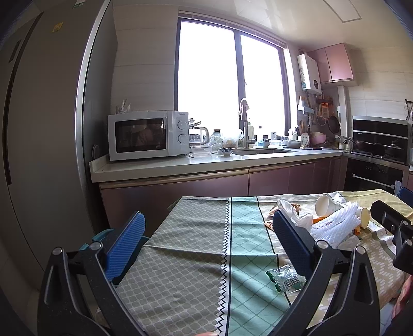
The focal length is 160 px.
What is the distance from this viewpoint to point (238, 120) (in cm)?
152.5

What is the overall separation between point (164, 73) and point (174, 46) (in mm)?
295

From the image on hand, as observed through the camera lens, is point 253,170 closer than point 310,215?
No

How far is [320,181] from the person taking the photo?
1.156 m

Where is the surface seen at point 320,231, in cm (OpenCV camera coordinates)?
(21.4, 12.3, 22.8)

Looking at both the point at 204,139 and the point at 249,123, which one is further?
the point at 249,123

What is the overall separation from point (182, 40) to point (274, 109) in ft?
4.252

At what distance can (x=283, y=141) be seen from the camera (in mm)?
1523

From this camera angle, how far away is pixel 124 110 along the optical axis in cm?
88.0

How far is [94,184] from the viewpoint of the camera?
579 millimetres

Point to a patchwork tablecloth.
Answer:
(181, 258)

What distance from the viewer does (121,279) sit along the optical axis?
0.592ft

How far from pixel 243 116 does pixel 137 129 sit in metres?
0.750

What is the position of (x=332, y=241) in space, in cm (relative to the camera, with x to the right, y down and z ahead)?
(21.6, 12.9, 19.0)

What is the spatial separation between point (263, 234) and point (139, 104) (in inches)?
45.59

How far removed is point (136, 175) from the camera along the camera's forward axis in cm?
60.2

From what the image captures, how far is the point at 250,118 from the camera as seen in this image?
1.548 metres

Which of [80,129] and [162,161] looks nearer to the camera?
[80,129]

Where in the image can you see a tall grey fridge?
(44,129)
